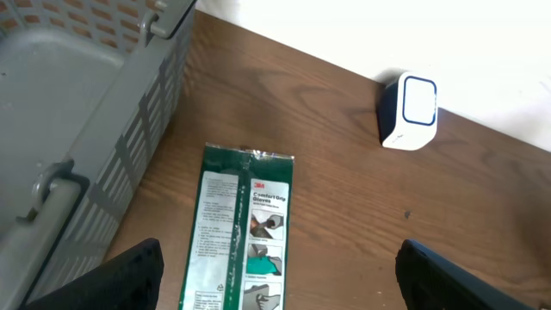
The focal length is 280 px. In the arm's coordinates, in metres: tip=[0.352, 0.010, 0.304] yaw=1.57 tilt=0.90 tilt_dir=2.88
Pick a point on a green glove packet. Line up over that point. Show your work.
Green glove packet: pixel (245, 232)
Spot straight below the gripper: (202, 269)
Gap right in the image ~ 0.055 m
Gap up in the image ~ 0.050 m
Image right, in the arm's axes = (cos(yaw), sin(yaw)) = (cos(1.57), sin(1.57)) = (0.001, 1.000)
Image up, in the arm's axes = (-sin(yaw), cos(yaw)) = (-1.000, 0.001)
Move = gap right * image right + gap up * image up = 0.055 * (0.001, 1.000) + 0.050 * (-1.000, 0.001) = (-0.050, 0.055) m
Target = tip + move = (0.352, 0.010) + (-0.050, 0.055) = (0.302, 0.065) m
Distance to move = sqrt((-0.050)**2 + 0.055**2) = 0.074 m
Lined up to begin with (within 0.02 m)? 0.074 >= 0.02, so no
